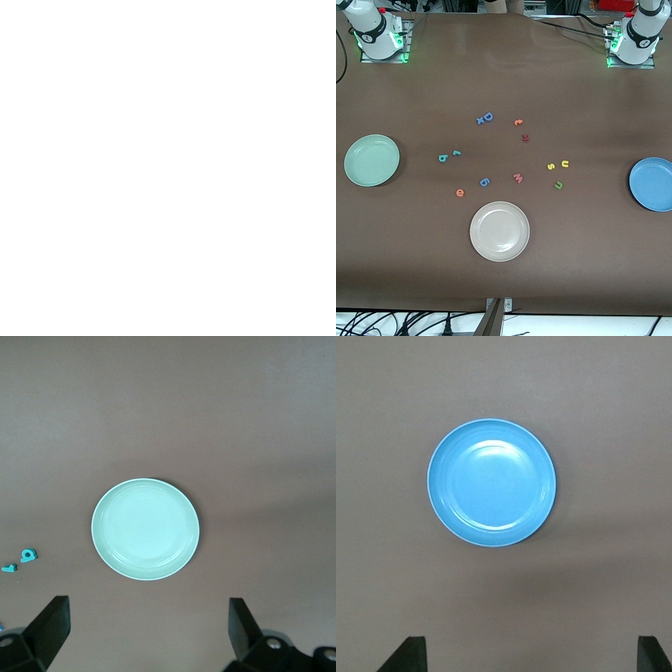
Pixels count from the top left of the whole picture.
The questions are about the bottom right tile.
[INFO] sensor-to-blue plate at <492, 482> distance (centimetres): 56.6
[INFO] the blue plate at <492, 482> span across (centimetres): 19.8
